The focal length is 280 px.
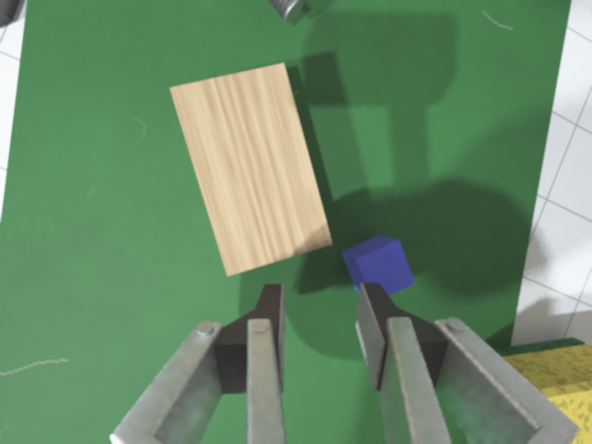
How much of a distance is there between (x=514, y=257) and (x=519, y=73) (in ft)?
0.283

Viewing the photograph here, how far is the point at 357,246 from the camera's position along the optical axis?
121mm

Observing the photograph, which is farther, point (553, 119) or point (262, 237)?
point (553, 119)

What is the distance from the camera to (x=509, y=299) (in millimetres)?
137

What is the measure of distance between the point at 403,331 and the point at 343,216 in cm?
5.7

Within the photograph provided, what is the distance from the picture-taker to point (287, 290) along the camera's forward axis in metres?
0.121

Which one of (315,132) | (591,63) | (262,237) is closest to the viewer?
(262,237)

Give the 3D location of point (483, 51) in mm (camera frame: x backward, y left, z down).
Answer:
(-128, -85, -77)

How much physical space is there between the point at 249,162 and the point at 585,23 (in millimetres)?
179

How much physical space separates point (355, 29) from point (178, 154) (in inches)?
3.57

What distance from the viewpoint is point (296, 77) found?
11.7 cm

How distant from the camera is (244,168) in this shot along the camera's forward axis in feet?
0.317

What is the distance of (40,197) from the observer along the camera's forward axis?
106mm

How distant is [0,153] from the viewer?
0.346 feet

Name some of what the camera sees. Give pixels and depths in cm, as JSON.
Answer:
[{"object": "block", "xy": [252, 166], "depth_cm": 9.7}, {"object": "cube", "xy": [378, 264], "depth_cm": 10.7}]

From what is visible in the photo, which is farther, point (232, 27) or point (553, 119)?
point (553, 119)

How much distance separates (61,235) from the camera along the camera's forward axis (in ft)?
0.353

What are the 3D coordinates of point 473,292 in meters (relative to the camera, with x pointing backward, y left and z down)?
(-0.134, -0.084, 0.033)
